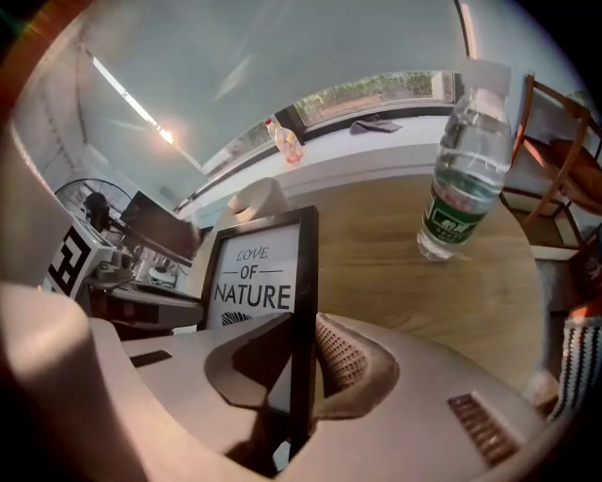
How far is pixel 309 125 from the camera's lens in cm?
84.7

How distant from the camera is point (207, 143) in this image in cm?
89.4

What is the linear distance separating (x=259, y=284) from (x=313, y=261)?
59mm

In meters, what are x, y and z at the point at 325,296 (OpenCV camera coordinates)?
(0.040, 0.098, 0.244)

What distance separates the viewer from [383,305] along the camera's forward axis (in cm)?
19.5

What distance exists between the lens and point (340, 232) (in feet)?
0.970

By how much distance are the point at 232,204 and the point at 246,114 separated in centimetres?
73.4

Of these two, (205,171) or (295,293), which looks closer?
(295,293)

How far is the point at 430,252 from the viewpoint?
0.181 meters

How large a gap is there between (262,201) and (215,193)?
135.9 cm

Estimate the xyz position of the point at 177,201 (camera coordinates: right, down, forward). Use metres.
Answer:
(-2.229, -0.695, 2.000)

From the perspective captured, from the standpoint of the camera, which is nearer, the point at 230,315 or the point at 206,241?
the point at 230,315

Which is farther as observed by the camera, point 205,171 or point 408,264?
point 205,171

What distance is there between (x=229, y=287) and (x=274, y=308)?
0.198ft

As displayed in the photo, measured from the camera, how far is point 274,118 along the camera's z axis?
2.312ft

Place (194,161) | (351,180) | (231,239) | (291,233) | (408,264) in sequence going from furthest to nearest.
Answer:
(194,161)
(351,180)
(408,264)
(231,239)
(291,233)

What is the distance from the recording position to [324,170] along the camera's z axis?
0.654m

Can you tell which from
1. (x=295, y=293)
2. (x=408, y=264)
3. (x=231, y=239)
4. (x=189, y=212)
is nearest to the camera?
(x=295, y=293)

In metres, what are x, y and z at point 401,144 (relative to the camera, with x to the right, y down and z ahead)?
(0.398, -0.395, 0.451)

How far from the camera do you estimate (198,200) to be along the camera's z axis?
1674mm

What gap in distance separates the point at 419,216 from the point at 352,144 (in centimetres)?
55.3

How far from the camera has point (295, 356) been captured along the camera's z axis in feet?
0.332

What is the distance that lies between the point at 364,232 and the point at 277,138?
695mm
